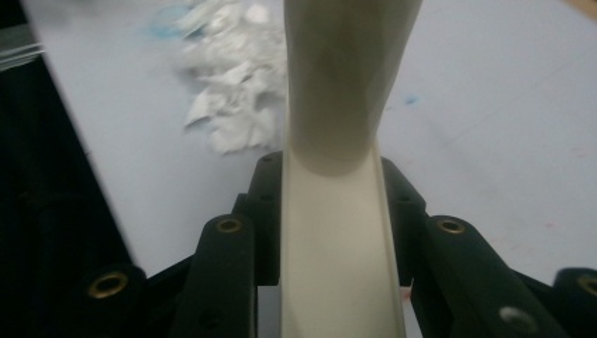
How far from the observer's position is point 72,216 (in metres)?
0.217

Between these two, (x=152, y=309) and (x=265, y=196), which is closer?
(x=152, y=309)

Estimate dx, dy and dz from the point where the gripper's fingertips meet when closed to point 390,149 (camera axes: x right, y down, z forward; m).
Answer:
(0.059, -0.020, 0.111)

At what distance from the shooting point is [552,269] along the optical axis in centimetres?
19.2

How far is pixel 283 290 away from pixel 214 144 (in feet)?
0.514

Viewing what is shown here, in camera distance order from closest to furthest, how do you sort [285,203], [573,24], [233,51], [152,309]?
[152,309] < [285,203] < [233,51] < [573,24]

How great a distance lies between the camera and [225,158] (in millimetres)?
206

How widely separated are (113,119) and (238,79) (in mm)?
93

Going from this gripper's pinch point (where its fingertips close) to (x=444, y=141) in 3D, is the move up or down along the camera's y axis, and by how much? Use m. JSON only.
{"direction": "up", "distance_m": 0.027}

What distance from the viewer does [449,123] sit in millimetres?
242

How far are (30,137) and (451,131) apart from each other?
0.331 metres

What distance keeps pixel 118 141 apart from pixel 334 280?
0.190 meters

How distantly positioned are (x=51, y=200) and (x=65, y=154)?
4.1 cm

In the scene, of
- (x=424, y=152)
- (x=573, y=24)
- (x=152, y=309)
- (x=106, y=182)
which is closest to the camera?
(x=152, y=309)

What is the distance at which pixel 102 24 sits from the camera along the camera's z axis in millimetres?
257

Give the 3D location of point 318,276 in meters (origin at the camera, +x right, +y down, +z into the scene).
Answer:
(0.005, 0.025, 0.072)

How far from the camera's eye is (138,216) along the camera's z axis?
18.2 centimetres

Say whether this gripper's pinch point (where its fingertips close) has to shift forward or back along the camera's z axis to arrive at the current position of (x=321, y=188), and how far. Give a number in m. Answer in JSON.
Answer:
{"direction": "back", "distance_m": 0.027}

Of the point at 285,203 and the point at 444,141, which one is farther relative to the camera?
the point at 444,141

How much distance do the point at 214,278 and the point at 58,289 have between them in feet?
0.676

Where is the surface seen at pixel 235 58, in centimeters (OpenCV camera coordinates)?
(-5.0, -9.0, 24.8)

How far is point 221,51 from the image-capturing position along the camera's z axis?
252 mm

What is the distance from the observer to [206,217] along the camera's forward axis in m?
0.185

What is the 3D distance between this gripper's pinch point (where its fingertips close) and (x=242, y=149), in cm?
11.0

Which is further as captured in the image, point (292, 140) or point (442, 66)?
point (442, 66)

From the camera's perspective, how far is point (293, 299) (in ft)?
0.227

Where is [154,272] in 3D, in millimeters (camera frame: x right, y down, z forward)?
(-79, 57, 167)
